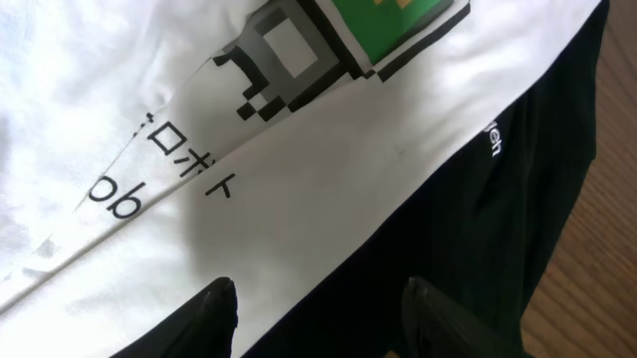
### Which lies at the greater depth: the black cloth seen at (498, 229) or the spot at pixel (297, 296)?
The black cloth seen at (498, 229)

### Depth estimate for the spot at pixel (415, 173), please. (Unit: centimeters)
Approx. 16.1 cm

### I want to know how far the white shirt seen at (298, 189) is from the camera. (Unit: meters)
Approx. 0.145 m

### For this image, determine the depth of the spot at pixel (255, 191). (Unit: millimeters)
Approx. 139 mm

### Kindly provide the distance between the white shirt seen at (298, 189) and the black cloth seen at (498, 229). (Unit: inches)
Approx. 4.6 in

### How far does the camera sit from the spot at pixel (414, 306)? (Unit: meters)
Approx. 0.086 m

